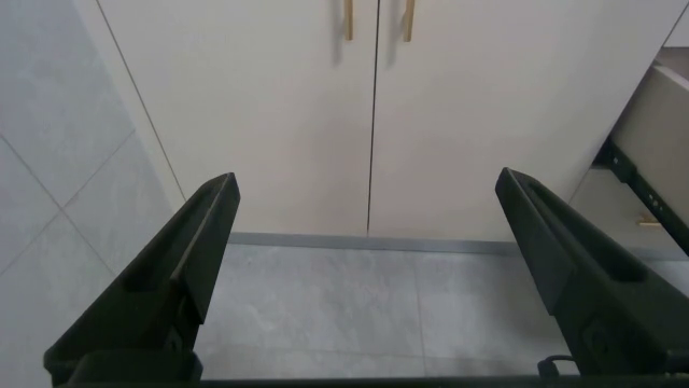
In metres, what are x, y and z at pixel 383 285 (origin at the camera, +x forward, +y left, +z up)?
(0.896, -0.100, -0.221)

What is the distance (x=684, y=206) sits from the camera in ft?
1.603

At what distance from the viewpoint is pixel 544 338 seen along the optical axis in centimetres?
79.6

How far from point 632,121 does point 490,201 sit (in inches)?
10.98

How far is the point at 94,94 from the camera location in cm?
53.7

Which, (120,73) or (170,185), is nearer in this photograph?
(120,73)

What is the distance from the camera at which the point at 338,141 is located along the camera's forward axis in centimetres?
66.1

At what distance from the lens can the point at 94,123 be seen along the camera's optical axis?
538mm

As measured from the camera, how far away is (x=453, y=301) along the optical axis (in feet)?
2.828

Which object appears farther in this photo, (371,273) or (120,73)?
(371,273)

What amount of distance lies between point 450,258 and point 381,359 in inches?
13.08

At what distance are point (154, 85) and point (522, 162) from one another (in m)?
0.683

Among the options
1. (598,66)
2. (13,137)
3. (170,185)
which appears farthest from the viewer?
(170,185)

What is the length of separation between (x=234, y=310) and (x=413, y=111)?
0.622 metres

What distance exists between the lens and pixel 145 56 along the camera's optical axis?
1.805ft

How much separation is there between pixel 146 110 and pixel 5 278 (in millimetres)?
330

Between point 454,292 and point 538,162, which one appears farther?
point 454,292

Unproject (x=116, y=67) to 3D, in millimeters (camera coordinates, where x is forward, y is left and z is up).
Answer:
(560, 369, 212)

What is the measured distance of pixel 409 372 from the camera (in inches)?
28.94

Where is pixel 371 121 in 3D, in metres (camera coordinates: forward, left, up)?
(0.627, -0.049, 0.138)

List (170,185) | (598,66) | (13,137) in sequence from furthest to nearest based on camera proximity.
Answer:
(170,185) > (598,66) > (13,137)

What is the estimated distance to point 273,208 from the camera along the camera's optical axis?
79.8cm

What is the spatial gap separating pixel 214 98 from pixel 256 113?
0.243ft
